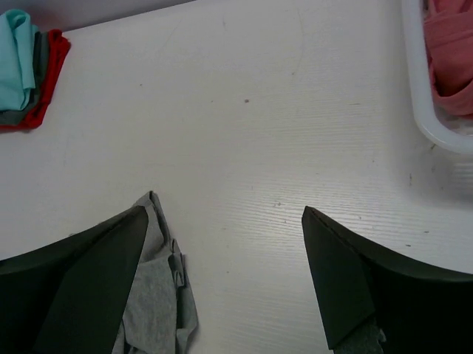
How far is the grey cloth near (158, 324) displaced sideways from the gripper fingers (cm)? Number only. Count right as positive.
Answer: -8.2
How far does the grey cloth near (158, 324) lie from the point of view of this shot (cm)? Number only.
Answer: 32.3
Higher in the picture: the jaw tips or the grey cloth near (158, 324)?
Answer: the jaw tips
